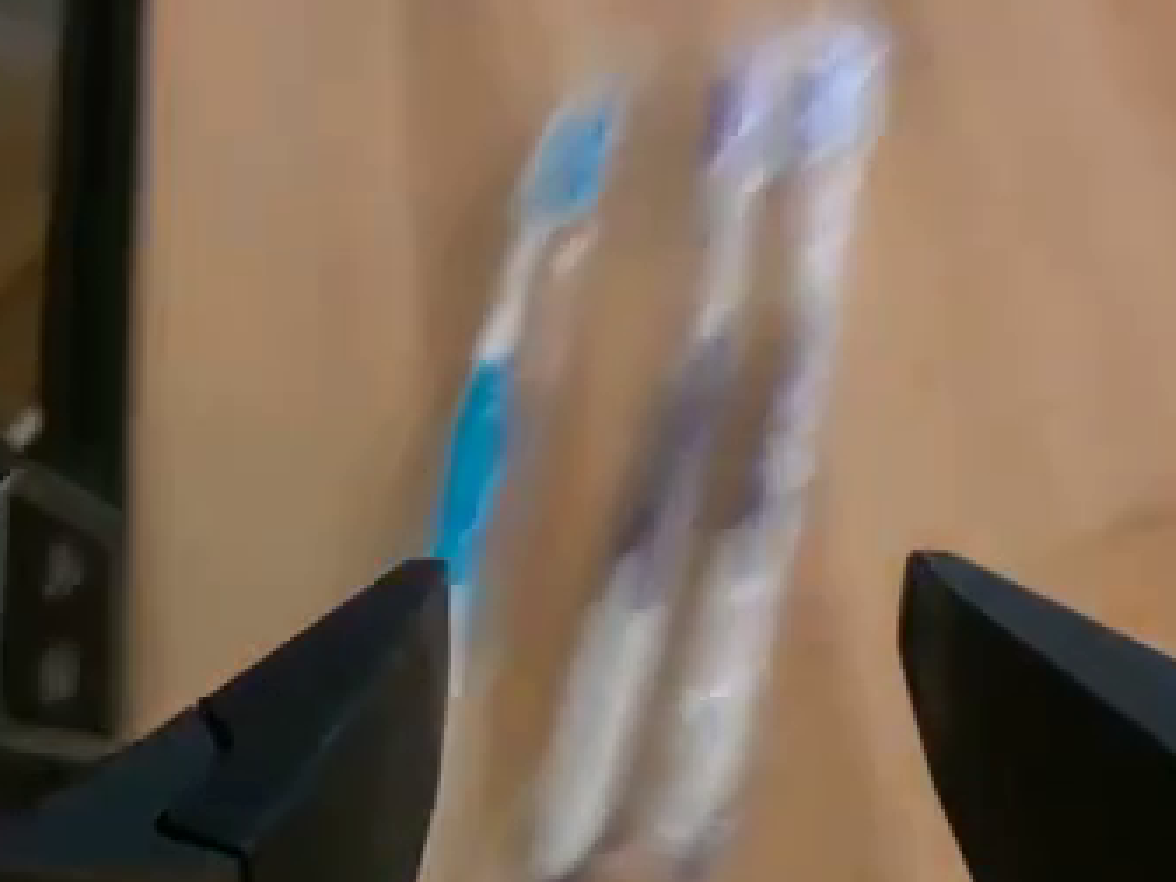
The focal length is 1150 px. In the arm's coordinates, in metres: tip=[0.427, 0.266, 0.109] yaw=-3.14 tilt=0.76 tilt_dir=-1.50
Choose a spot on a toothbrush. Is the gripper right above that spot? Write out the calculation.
Toothbrush: at (624, 621)
Going straight down, the gripper lands at: (688, 750)
Offset right in the image ≈ -0.012 m
Offset up in the image ≈ 0.023 m
Image right, in the arm's axes = (cos(yaw), sin(yaw)) = (cos(-3.14), sin(-3.14)) = (-1.000, -0.002)
Image up, in the arm's axes = (-sin(yaw), cos(yaw)) = (0.002, -1.000)
Move = offset right × image right + offset up × image up = -0.012 × (-1.000, -0.002) + 0.023 × (0.002, -1.000) = (0.012, -0.023) m
Goal = tip + move = (0.427, 0.266) + (0.012, -0.023) = (0.439, 0.243) m
Distance to move = √(0.012² + (-0.023)²) = 0.026 m
Lined up (within 0.02 m)? 0.026 ≥ 0.02, so no
